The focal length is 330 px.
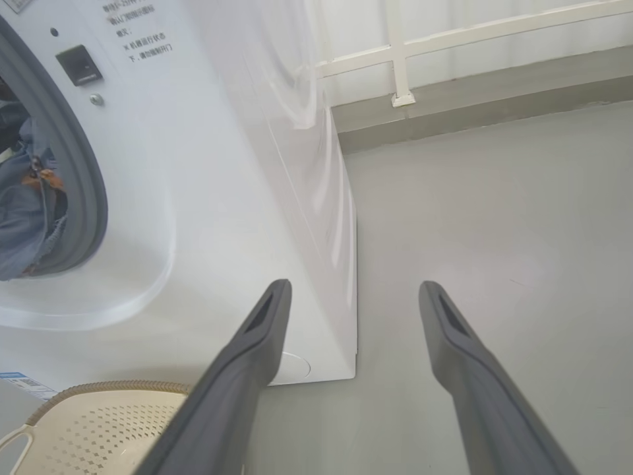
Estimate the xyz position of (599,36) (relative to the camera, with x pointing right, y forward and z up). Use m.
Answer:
(0.767, 0.779, 0.548)

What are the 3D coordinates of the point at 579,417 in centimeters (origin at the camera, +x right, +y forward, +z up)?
(30.4, 34.0, -20.9)

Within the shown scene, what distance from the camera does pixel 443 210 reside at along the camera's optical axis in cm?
65.5

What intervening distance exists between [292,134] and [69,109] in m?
0.170

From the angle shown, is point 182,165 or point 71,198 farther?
point 71,198

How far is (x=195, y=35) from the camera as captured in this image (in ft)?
0.580

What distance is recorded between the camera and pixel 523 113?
78.6 centimetres

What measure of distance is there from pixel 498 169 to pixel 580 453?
1.820ft

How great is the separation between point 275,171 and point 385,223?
462 millimetres

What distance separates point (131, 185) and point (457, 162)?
69.5 cm

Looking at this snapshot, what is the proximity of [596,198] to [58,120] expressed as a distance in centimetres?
77.5

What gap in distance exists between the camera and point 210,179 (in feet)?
0.780

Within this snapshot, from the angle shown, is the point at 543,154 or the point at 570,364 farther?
the point at 543,154

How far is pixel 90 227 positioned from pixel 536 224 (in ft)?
2.156

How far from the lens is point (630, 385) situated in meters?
0.343

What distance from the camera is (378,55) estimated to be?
807 mm

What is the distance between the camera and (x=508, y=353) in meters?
0.417

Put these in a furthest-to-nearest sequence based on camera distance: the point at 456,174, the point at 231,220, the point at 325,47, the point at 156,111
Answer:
the point at 325,47 > the point at 456,174 > the point at 231,220 > the point at 156,111

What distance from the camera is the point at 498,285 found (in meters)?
0.497

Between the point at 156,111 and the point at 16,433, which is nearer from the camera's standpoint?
the point at 156,111

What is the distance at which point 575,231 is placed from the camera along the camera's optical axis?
0.521 metres

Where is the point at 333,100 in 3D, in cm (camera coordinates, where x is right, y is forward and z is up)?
(5.3, 96.5, 41.1)

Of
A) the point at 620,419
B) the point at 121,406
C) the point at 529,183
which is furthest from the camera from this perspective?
the point at 529,183
